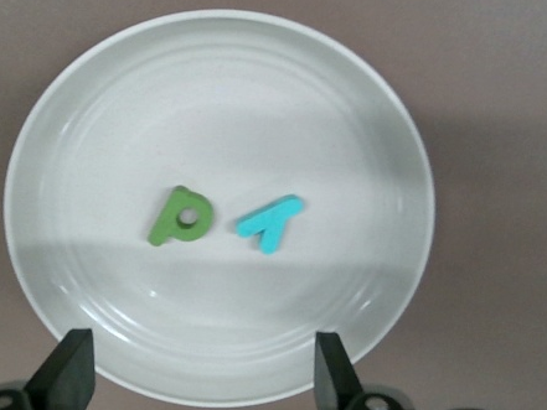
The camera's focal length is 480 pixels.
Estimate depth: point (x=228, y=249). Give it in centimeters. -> ~24.9 centimeters.
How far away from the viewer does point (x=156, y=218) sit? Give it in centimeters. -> ~23.9 centimeters.
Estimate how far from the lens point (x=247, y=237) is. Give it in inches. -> ~9.7 inches.
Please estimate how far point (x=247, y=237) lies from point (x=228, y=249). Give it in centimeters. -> ~1.2 centimeters.
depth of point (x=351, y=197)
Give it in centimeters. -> ~24.1 centimeters.
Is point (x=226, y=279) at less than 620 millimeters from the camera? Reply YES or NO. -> YES.
